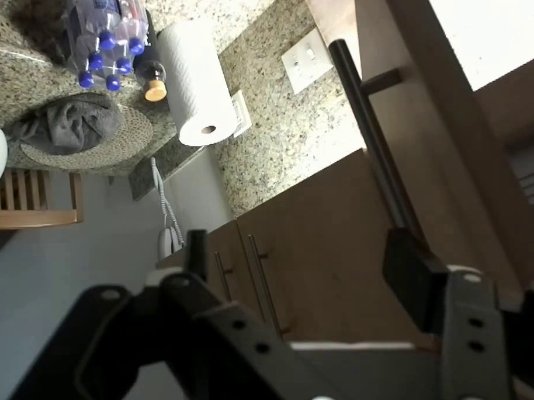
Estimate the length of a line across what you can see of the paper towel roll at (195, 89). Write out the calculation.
Real span ~ 31.6 cm
Edge pixels: (176, 22), (211, 143)
Apparent span = sqrt((211 - 176)**2 + (143 - 22)**2) = 126 px
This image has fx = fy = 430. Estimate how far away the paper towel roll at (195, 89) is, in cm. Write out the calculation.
Distance from the camera = focal length * real span / apparent span = 430 * 31.6 / 126 = 107.8 cm
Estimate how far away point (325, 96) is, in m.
1.002
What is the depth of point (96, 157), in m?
1.389
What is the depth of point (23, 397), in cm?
8.1
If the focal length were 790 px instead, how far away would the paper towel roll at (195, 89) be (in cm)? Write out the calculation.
Distance from the camera = focal length * real span / apparent span = 790 * 31.6 / 126 = 198.1 cm
